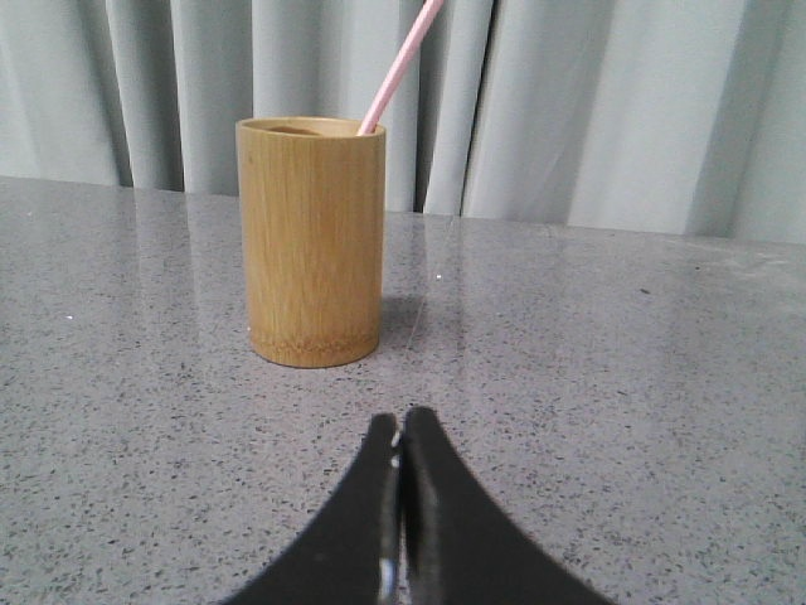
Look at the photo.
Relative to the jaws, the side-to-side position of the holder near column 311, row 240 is 0.05 meters to the left.
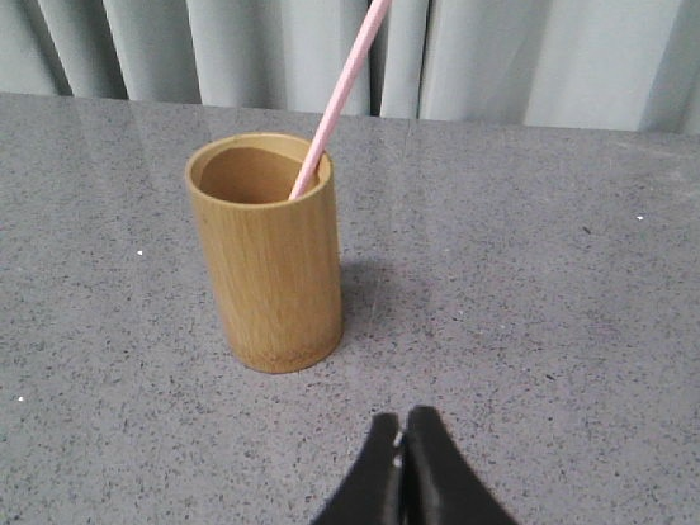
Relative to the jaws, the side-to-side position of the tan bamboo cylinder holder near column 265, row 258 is 0.08 meters to the left.
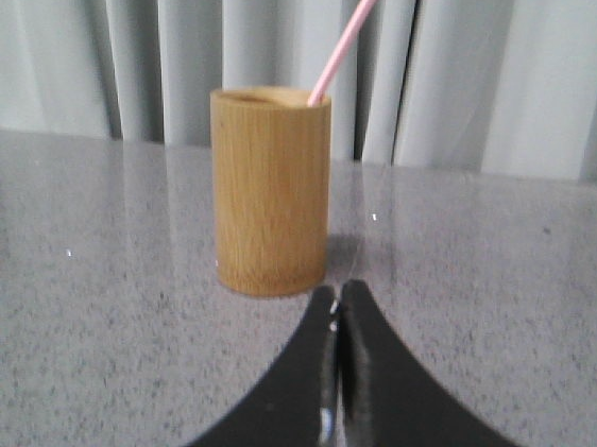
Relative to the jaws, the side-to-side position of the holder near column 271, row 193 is 0.05 meters to the left.
